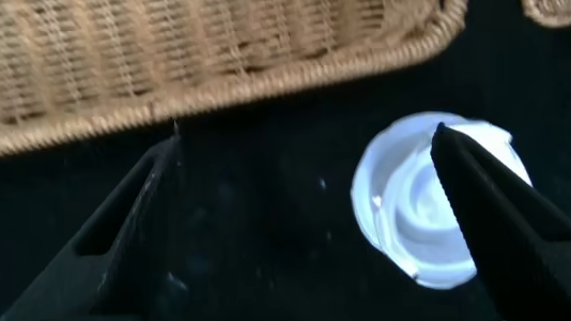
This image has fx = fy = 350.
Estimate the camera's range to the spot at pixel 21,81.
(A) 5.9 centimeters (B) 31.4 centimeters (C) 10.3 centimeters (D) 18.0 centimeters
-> D
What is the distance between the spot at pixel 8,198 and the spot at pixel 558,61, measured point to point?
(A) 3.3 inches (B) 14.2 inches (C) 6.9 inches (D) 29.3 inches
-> B
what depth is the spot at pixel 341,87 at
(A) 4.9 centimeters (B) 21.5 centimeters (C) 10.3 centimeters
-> B
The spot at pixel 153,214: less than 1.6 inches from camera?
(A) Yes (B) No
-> B
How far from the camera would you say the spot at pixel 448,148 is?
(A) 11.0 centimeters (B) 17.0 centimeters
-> A
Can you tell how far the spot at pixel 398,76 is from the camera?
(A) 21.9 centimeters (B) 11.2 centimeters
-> A
